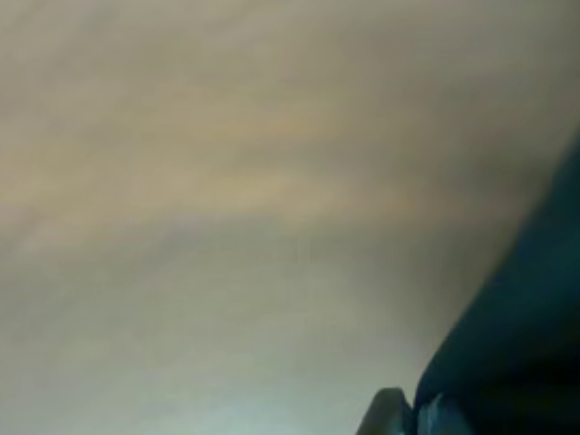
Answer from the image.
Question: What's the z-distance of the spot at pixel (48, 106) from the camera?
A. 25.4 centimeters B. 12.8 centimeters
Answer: A

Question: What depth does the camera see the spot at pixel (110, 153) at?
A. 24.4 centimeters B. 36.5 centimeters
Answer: A

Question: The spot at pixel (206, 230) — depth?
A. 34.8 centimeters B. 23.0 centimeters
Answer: B

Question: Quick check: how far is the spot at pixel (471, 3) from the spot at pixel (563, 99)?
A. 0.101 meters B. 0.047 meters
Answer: B

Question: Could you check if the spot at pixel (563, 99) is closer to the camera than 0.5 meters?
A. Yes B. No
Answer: A

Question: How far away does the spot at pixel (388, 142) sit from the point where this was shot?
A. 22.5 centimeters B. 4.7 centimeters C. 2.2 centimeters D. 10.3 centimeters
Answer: A

